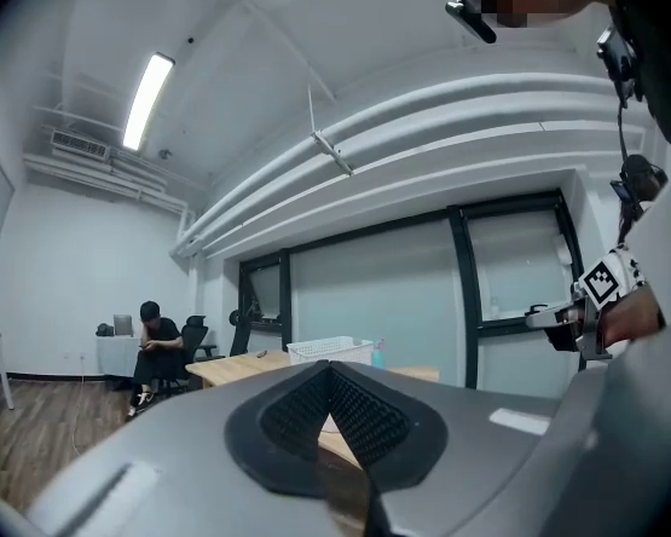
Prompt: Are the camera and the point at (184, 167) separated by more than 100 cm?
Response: Yes

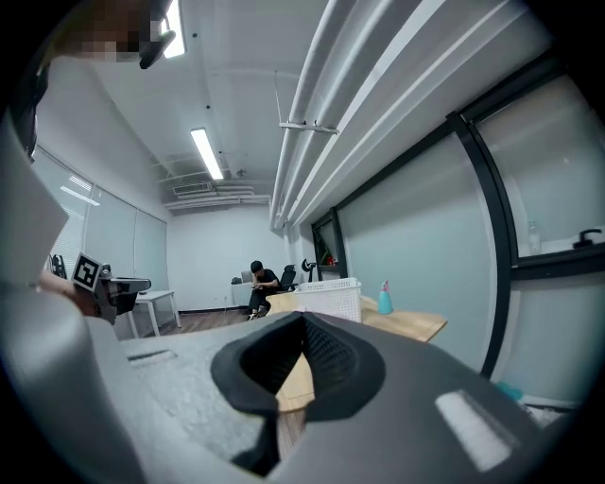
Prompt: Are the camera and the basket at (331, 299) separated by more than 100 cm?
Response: No

